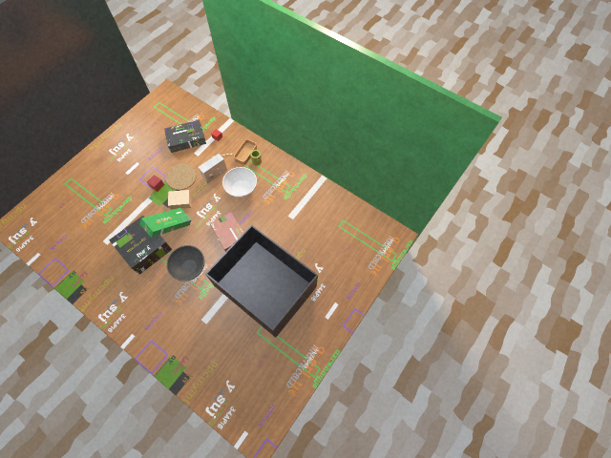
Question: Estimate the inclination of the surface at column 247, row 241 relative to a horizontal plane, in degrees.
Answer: Roughly 90°.

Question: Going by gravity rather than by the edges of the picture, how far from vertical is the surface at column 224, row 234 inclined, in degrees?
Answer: Roughly 90°.

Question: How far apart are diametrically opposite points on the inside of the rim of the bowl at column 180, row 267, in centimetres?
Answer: Roughly 9 centimetres.

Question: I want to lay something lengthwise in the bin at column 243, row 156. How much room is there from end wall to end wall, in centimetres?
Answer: Roughly 8 centimetres.

